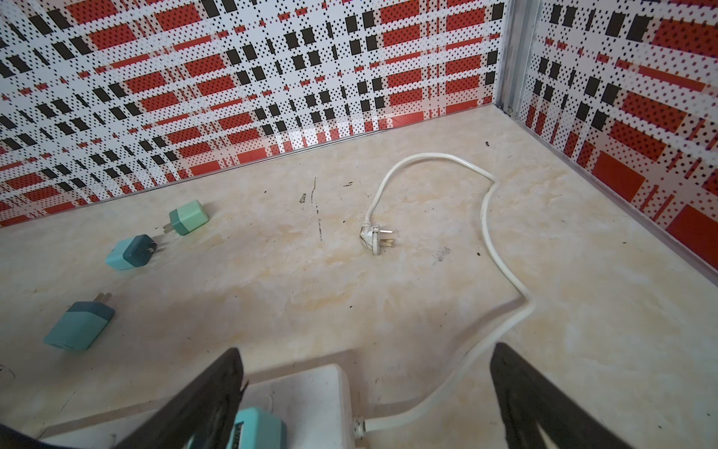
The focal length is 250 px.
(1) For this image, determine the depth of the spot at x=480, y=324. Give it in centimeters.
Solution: 22.3
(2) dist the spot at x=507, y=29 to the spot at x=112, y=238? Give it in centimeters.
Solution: 78.0
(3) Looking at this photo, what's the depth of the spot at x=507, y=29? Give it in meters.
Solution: 0.452
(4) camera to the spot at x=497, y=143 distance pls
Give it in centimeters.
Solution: 40.1
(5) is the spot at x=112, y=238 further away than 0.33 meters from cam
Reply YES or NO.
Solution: YES
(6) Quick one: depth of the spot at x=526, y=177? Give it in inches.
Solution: 13.3
